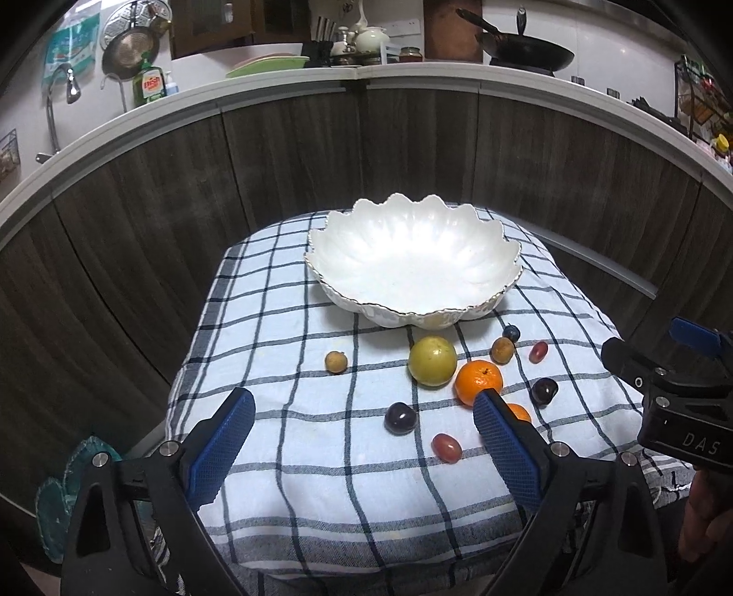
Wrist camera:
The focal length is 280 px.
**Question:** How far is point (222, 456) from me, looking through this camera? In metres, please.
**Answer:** 0.075 metres.

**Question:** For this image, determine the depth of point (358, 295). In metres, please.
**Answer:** 0.361 metres.

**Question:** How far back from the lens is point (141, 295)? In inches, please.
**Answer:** 18.7 inches.

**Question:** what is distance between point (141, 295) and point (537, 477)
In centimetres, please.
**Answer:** 67.9 centimetres.

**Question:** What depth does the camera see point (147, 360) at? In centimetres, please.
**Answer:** 53.8 centimetres.

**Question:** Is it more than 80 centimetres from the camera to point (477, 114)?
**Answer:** No.

